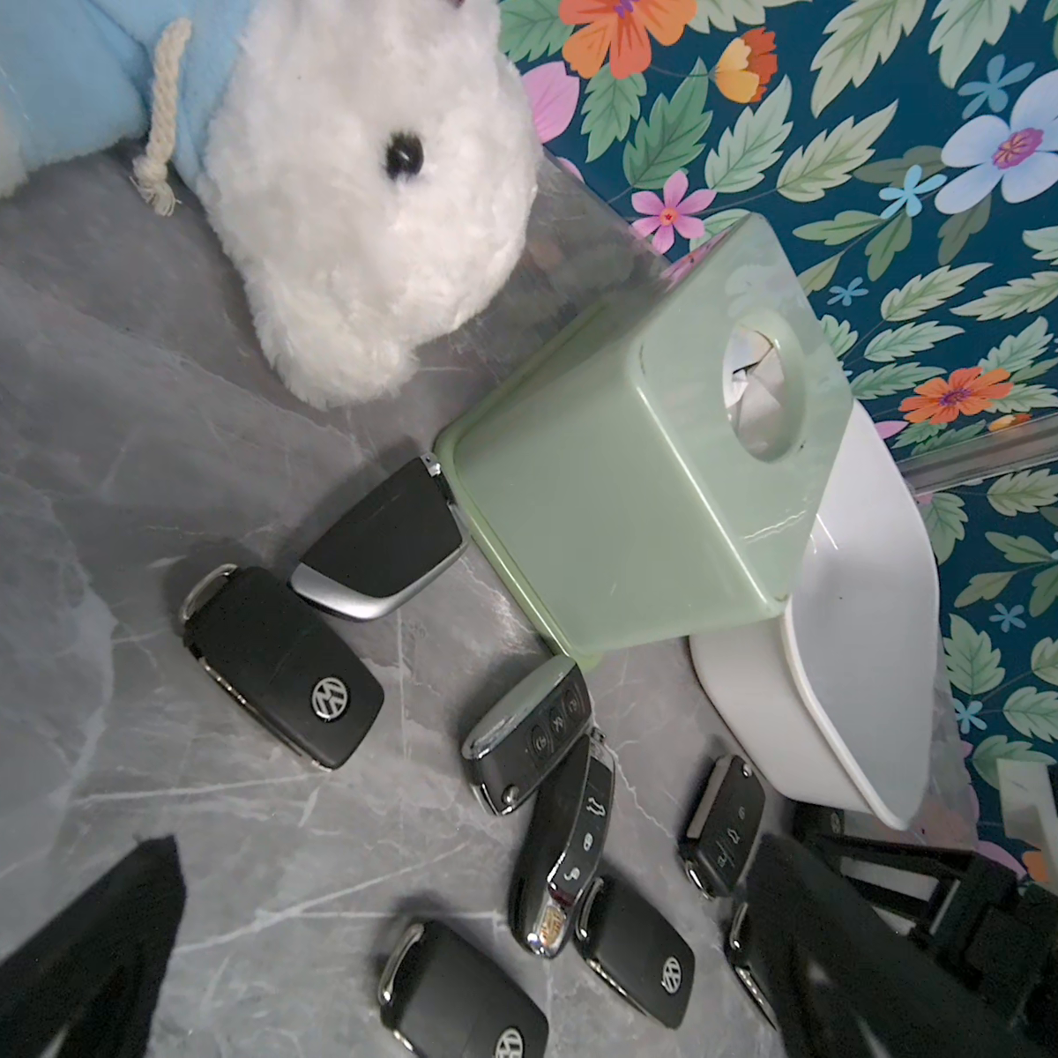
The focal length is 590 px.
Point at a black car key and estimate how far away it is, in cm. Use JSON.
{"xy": [261, 641], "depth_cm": 17.9}
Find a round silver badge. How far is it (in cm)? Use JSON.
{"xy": [331, 692], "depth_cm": 18.7}
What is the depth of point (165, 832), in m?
0.17
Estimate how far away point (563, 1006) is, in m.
0.23
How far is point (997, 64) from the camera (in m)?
0.34
